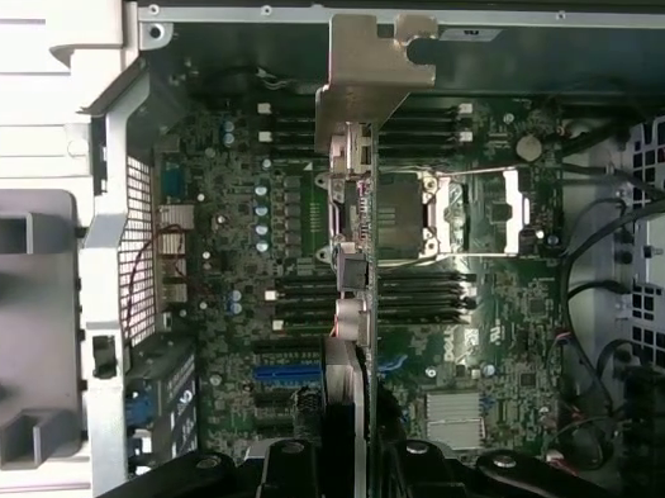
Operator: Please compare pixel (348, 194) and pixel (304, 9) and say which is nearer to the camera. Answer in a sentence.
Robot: It looks like pixel (304, 9) is nearer.
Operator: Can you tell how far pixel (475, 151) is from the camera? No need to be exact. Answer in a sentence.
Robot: It's roughly 384 millimetres from the lens.
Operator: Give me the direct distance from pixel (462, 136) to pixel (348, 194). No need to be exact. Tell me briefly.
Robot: Close to 93 millimetres.
